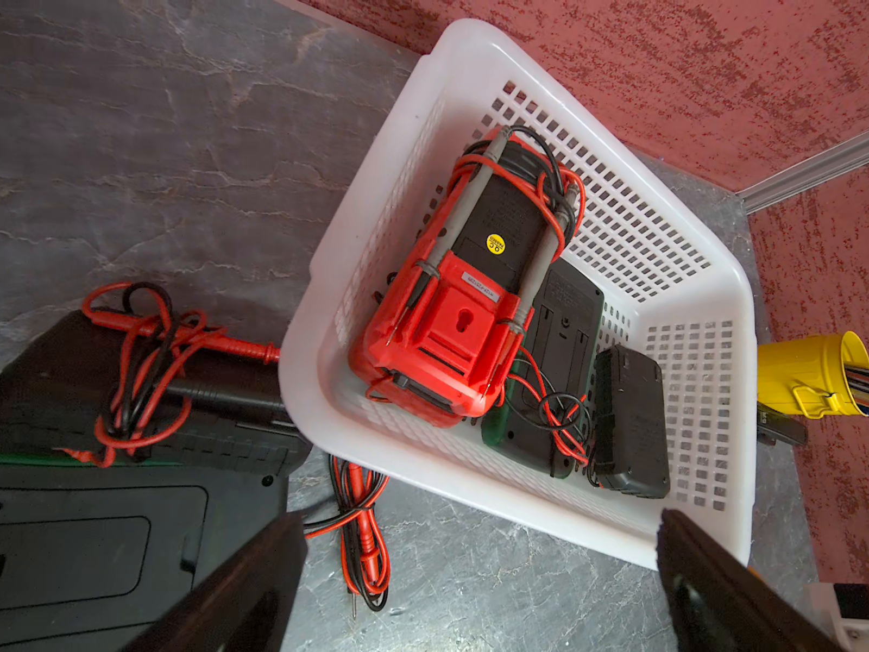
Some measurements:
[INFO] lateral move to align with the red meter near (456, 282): Left by 0.5 in.
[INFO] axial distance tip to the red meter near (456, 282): 5.1 in.
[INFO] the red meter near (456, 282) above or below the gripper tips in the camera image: Above.
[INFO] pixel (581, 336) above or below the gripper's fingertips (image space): Above.
